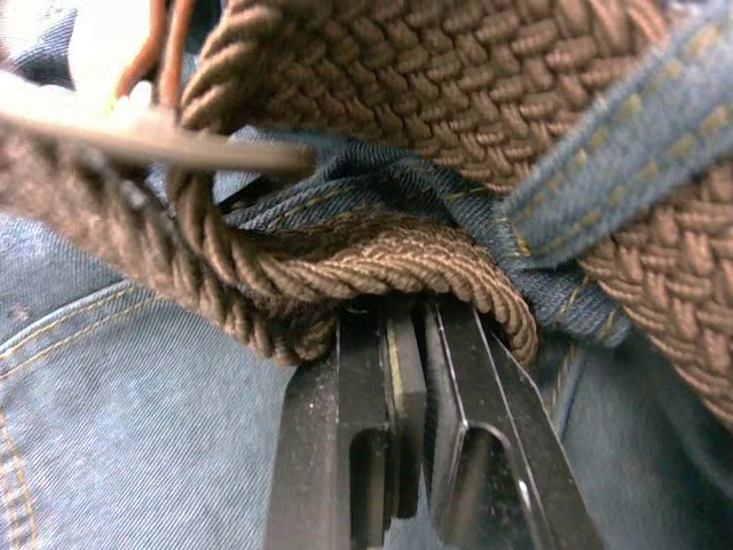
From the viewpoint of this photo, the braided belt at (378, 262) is 7 centimeters away.
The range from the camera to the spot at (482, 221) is 8 centimeters.
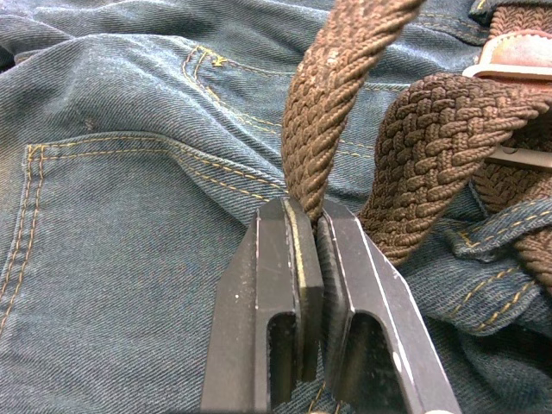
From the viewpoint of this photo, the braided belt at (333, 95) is 7 centimeters away.
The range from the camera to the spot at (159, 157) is 14 centimeters.
